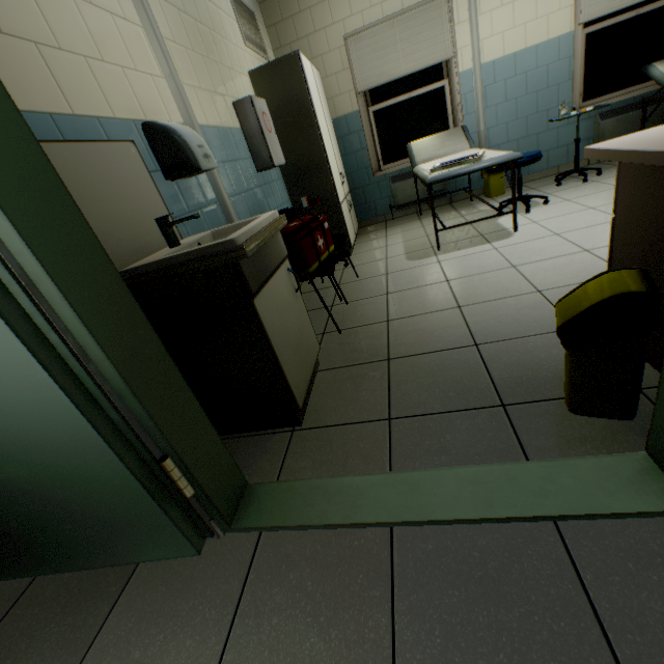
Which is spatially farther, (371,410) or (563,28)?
(563,28)

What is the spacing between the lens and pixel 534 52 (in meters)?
4.19

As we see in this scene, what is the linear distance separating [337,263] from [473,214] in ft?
6.13

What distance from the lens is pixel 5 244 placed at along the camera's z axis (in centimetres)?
79

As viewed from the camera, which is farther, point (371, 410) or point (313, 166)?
point (313, 166)

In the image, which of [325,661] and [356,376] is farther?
[356,376]

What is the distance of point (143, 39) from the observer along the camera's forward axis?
1.94m

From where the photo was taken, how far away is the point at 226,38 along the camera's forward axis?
122 inches

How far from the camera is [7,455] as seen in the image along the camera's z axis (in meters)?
1.01

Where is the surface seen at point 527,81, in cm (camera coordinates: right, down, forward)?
(256, -328, 434)

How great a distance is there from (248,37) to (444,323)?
3891 millimetres

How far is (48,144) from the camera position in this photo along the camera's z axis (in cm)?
125

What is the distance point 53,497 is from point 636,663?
164 cm

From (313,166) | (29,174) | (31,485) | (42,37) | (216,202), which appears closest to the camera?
(29,174)

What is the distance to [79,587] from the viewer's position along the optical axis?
1289 millimetres

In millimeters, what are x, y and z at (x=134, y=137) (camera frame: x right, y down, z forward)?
(-1022, -1006, 1717)

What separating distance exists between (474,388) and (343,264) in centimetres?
272

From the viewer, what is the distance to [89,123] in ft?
4.82

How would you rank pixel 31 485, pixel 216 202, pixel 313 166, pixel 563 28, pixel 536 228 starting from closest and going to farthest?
pixel 31 485 → pixel 216 202 → pixel 536 228 → pixel 313 166 → pixel 563 28

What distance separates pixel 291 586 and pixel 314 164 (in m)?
3.80

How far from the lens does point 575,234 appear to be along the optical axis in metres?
2.79

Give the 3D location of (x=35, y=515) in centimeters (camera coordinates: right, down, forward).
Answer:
(-103, 64, 115)

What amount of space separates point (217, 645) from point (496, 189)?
5370 millimetres
